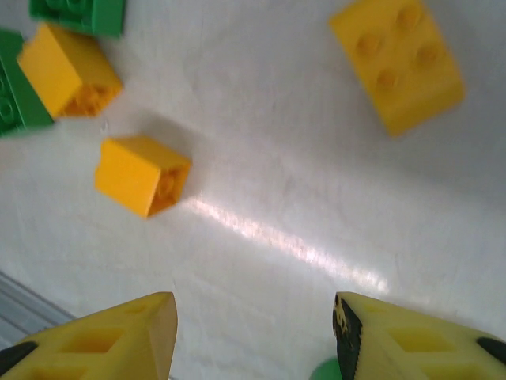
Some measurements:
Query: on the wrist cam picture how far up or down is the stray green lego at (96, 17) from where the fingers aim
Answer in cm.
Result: up by 8.3 centimetres
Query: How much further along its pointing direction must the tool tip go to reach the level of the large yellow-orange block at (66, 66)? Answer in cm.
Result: approx. 10.8 centimetres
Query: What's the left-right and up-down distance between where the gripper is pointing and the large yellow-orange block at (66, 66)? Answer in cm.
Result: left by 10.0 centimetres and up by 5.9 centimetres
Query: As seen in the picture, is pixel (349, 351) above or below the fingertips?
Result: below
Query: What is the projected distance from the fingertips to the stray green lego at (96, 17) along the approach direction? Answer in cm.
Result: approx. 11.7 centimetres
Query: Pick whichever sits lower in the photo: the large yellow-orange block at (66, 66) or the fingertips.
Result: the fingertips
